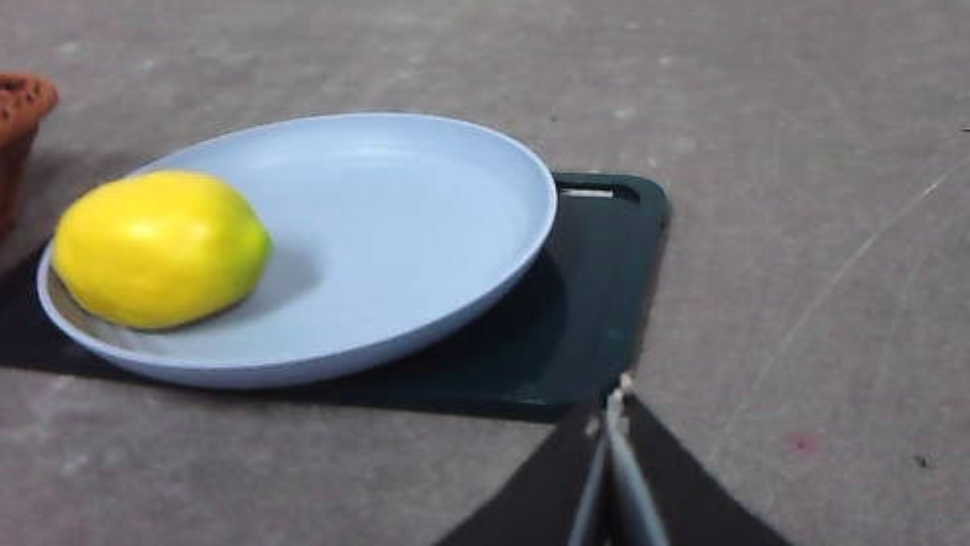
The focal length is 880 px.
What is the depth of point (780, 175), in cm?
44.3
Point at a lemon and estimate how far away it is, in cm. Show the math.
Location: (158, 248)
Edges: (136, 177), (184, 323)
Size in pixels = √((184 - 136)² + (323 - 177)²) = 154 px
Actual size ≈ 5.6 cm
Depth = focal length · actual size / size in pixels = 880 · 5.6 / 154 = 32.0 cm
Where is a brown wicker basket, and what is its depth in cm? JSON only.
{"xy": [6, 105], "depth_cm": 40.6}
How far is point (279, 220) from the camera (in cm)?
40.1
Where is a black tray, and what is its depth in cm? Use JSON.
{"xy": [560, 336], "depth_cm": 33.3}
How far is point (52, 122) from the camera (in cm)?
53.0
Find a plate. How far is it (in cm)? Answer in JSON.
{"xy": [403, 218], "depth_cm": 40.0}
